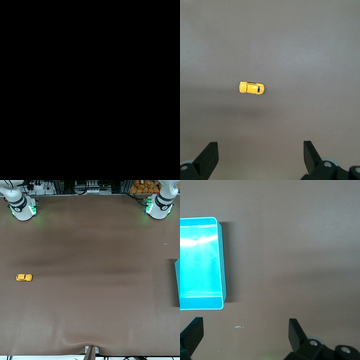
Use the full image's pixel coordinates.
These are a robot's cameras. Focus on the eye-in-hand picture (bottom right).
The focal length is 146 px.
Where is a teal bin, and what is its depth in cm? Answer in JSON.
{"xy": [221, 263], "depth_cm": 55.4}
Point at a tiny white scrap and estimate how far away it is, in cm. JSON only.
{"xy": [239, 326], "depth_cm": 65.3}
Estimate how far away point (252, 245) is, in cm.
58.5
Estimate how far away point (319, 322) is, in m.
0.646
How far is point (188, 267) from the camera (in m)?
0.605
